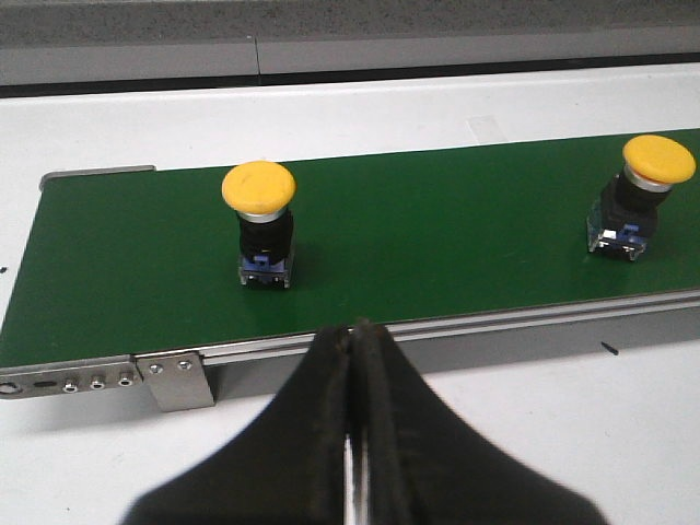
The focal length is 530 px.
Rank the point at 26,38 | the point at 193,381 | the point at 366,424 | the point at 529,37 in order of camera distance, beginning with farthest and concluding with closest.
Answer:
the point at 529,37 → the point at 26,38 → the point at 193,381 → the point at 366,424

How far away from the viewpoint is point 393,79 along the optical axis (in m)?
0.598

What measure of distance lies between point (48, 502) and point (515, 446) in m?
0.278

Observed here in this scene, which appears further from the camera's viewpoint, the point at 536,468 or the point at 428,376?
the point at 428,376

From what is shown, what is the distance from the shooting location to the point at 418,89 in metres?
0.586

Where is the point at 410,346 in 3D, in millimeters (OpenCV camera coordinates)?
(43, 77, 384)

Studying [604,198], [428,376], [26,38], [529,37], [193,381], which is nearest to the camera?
[193,381]

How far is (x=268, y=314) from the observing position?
1.032 feet

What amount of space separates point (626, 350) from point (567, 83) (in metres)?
0.337

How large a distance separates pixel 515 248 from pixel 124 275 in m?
0.249

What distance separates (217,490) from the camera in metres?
0.061

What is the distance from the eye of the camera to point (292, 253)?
1.062 ft

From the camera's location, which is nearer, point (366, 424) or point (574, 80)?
point (366, 424)

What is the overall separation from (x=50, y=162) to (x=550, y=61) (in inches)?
20.97

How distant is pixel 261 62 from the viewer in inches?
22.32

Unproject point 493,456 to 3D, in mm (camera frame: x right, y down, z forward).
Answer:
(18, 28, 70)

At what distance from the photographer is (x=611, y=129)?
21.80 inches

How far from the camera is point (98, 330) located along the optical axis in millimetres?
303

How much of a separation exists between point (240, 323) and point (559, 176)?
0.842ft

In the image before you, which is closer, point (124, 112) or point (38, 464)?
point (38, 464)

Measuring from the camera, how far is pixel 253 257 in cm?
30.4

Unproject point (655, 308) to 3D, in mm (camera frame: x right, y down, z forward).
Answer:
(194, 45, 344)

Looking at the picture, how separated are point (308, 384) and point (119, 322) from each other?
0.824 feet
